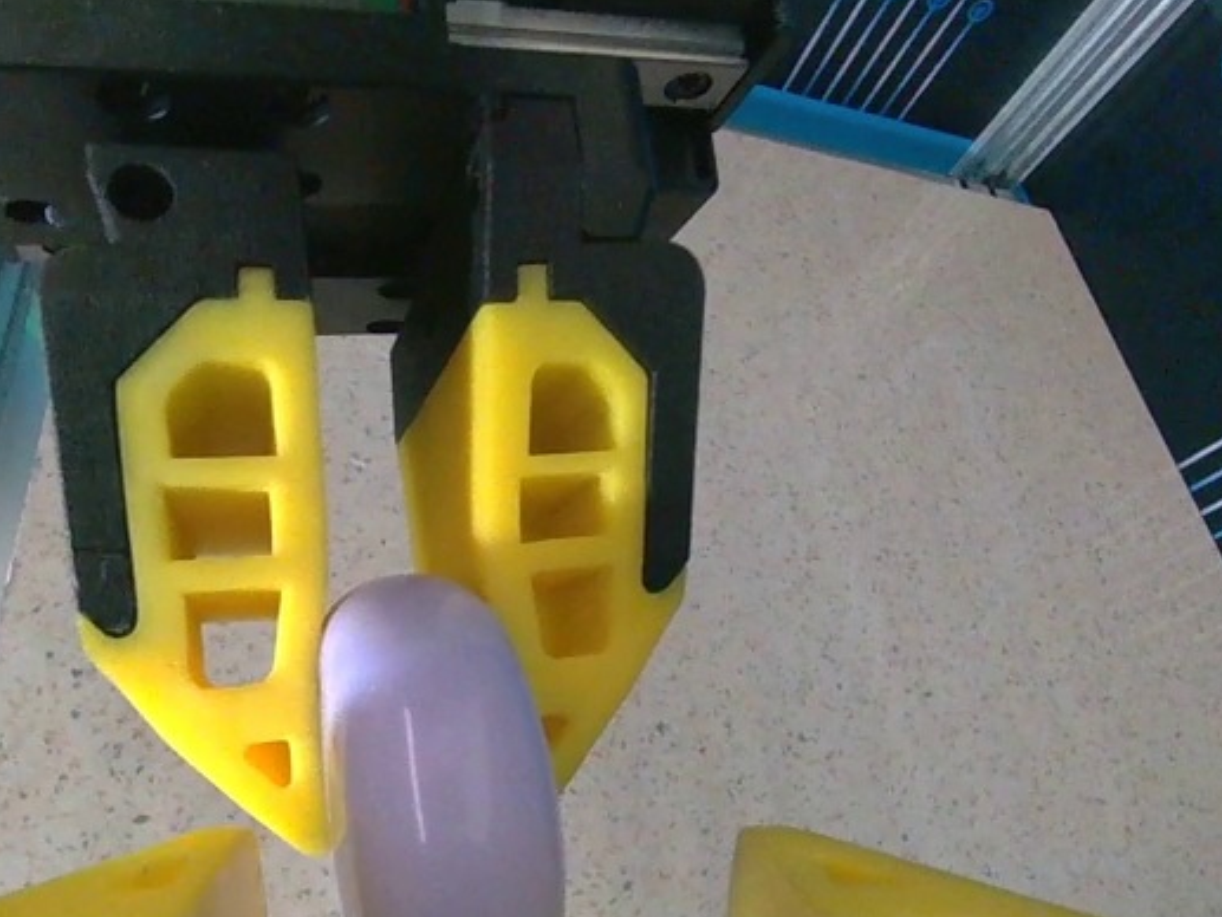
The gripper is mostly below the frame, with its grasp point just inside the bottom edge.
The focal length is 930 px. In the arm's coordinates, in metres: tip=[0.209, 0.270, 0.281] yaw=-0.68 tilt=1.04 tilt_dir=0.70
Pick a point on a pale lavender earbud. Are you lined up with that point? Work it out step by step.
Pale lavender earbud: at (440, 774)
Spot straight below the gripper: (497, 873)
Error right in the picture ≈ -0.010 m
Error up in the picture ≈ 0.006 m
Picture right, in the arm's axes = (cos(yaw), sin(yaw)) = (cos(-0.68), sin(-0.68)) = (0.778, -0.629)
Picture up, in the arm's axes = (-sin(yaw), cos(yaw)) = (0.629, 0.778)
Move = error right × picture right + error up × picture up = -0.010 × (0.778, -0.629) + 0.006 × (0.629, 0.778) = (-0.004, 0.011) m
Target = tip + move = (0.209, 0.270) + (-0.004, 0.011) = (0.205, 0.281) m
Distance to move = √((-0.004)² + 0.011²) = 0.012 m
Lined up (within 0.02 m)? 0.012 < 0.02, so yes
